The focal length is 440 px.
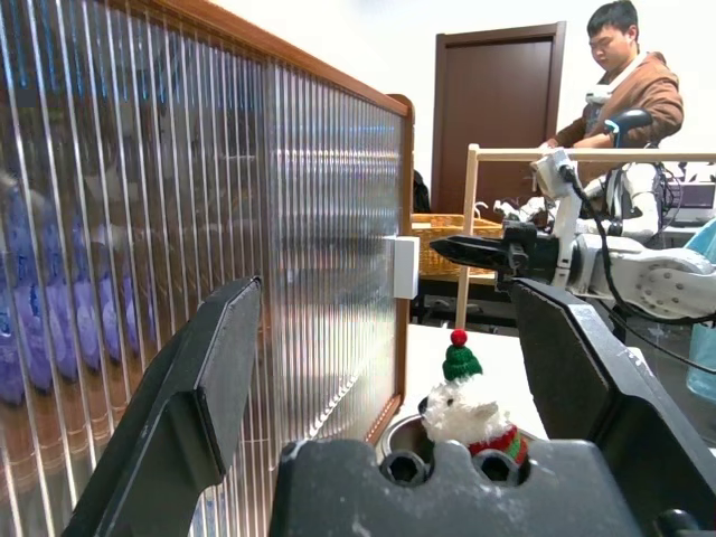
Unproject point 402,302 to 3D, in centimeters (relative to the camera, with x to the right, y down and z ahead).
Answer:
(4.8, 3.6, 47.0)

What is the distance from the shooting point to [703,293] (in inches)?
13.22

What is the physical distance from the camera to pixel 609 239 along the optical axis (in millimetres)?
404

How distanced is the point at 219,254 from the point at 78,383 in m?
0.082

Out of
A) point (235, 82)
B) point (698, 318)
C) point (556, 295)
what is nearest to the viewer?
point (556, 295)

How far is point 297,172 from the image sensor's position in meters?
0.264

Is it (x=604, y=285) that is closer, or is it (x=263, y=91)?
(x=263, y=91)

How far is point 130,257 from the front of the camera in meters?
0.166

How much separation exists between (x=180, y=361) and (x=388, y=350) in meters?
0.408

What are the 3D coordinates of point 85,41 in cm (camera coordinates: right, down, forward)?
(-8.9, -7.5, 14.1)

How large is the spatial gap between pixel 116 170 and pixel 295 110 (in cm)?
12.6

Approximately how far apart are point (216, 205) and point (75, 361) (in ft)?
0.295

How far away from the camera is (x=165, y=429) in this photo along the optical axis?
2.54 inches

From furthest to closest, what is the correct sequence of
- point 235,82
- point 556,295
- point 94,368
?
point 235,82, point 94,368, point 556,295

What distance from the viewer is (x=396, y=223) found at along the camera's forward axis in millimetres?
444

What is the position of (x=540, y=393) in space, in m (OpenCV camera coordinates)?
(0.039, 0.027, 0.092)

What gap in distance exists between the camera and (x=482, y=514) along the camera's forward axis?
0.176ft

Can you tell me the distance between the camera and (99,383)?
6.31 inches

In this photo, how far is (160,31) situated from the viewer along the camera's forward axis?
168 mm

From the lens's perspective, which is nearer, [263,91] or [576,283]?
[263,91]

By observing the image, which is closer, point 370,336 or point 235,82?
point 235,82

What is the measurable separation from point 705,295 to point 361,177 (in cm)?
28.8
